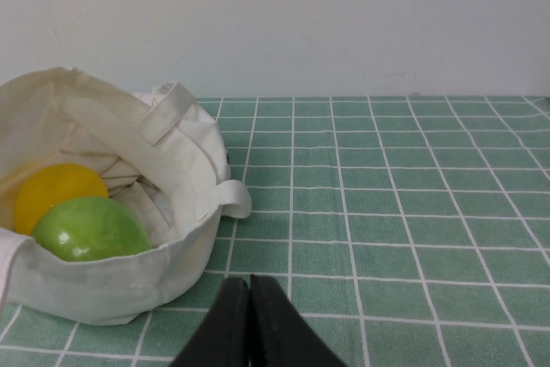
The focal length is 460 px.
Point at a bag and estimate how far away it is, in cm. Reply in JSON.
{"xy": [55, 118], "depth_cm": 35.3}
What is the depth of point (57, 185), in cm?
32.4
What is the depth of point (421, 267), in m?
0.331
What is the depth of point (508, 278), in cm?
32.1
